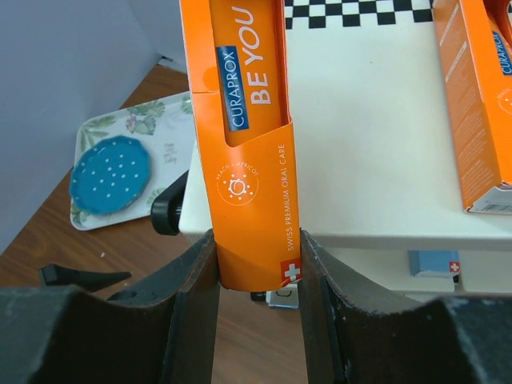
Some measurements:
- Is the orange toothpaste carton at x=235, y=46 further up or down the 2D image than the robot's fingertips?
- up
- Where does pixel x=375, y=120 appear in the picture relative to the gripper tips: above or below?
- above
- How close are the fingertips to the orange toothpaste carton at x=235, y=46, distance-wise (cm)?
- 8.2 cm
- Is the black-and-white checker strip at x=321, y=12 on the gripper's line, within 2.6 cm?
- no
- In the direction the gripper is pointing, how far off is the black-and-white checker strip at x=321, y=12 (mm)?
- 172 mm
